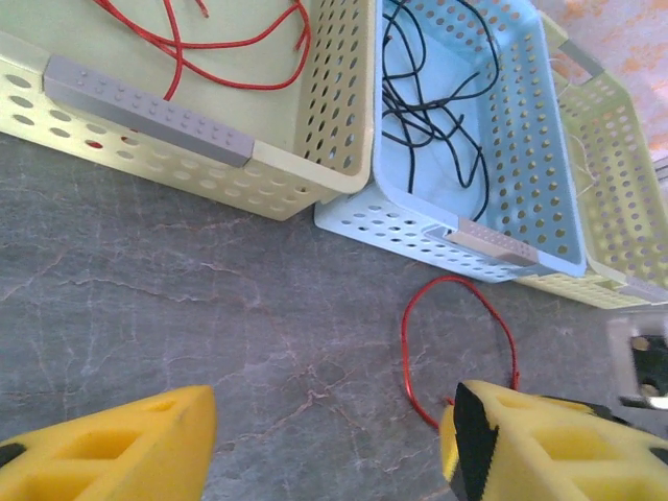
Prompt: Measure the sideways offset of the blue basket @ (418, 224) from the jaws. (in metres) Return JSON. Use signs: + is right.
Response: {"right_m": 0.051}

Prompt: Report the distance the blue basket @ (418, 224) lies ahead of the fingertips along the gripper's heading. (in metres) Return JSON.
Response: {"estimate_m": 0.168}

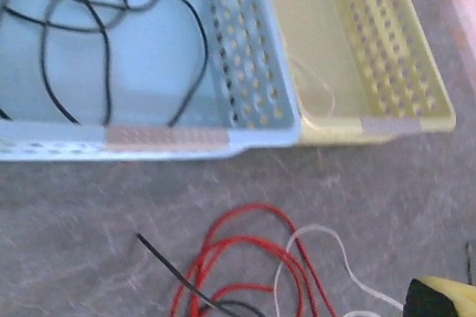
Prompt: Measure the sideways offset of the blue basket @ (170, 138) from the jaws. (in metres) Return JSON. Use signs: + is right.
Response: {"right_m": -0.012}

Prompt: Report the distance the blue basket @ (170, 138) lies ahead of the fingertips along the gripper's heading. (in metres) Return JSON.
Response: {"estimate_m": 0.153}

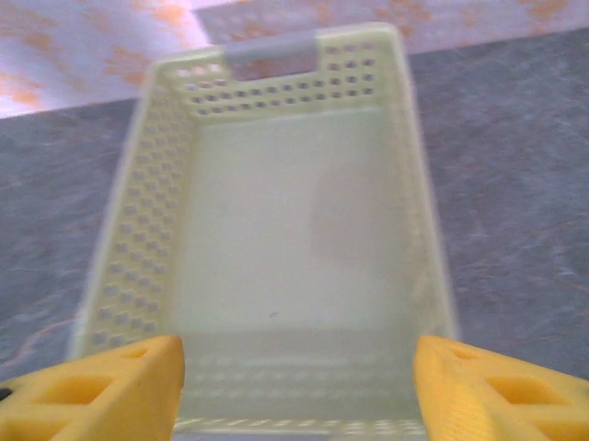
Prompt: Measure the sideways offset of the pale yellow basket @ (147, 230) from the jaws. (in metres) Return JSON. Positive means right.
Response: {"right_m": -0.116}

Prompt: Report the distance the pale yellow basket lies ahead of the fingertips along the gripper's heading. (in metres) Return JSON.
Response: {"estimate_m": 0.174}

